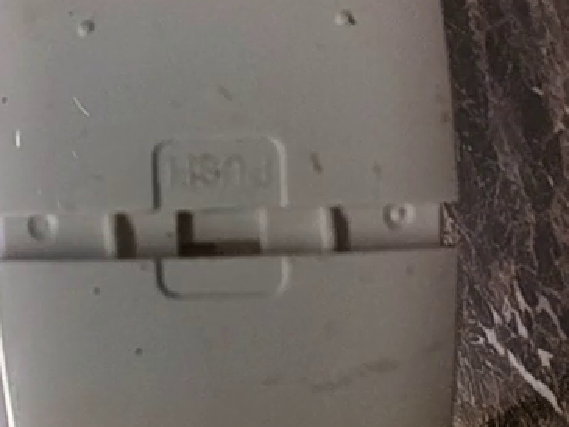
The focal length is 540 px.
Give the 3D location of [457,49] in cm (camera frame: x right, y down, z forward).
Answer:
(3.7, -3.4, 10.5)

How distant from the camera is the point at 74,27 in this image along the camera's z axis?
0.170ft

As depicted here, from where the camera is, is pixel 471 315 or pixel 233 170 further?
pixel 471 315

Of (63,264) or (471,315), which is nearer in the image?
(63,264)

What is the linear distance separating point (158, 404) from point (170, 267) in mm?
15

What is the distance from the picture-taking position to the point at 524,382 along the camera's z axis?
138 millimetres

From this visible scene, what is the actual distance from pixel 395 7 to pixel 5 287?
0.053 metres

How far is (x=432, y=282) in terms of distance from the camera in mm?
57

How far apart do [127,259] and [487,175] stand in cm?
9.1

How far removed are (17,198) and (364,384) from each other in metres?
0.043

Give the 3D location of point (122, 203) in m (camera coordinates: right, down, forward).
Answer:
(-0.017, -0.001, 0.053)

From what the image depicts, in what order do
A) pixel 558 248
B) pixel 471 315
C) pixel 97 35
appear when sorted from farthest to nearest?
pixel 471 315 > pixel 558 248 > pixel 97 35

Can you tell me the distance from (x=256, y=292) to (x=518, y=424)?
139 mm

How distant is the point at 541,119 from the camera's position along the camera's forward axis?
88 mm

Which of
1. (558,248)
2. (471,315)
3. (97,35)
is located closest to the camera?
(97,35)

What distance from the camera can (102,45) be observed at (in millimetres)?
52

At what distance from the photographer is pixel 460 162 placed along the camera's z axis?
12.8 cm

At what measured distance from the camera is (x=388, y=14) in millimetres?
55

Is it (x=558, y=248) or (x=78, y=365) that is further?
(x=558, y=248)

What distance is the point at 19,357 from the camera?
0.052 m

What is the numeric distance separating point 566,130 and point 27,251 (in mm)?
84

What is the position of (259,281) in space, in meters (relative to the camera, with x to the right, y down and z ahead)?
(-0.003, 0.007, 0.054)

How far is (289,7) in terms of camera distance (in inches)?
2.11
